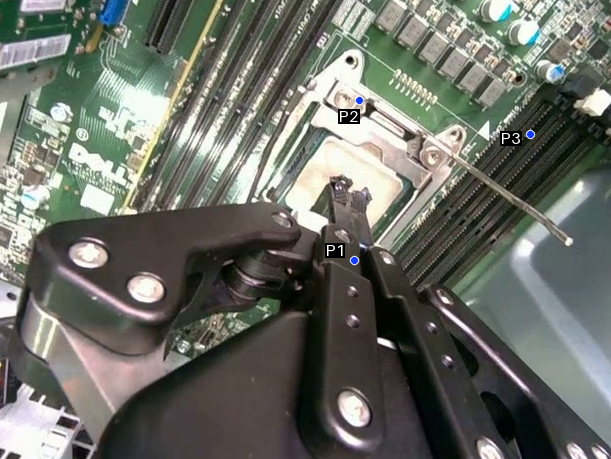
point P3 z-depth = 17.3 centimeters
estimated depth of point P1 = 11.8 centimeters
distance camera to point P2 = 16.4 centimeters
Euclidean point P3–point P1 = 11.2 centimeters
